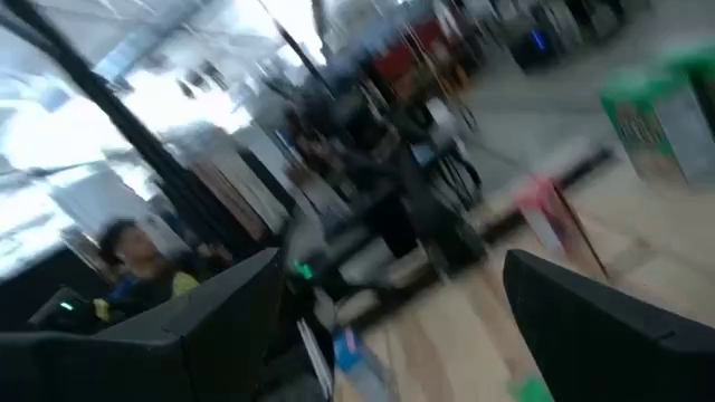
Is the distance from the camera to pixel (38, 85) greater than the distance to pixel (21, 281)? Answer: Yes
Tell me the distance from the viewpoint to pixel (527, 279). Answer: About 0.1 m
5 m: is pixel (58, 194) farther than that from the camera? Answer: No
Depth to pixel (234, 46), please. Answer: About 3.9 m
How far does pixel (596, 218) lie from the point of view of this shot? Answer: About 0.6 m
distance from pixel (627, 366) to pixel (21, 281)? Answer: About 3.2 m
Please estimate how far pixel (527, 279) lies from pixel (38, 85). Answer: About 4.4 m
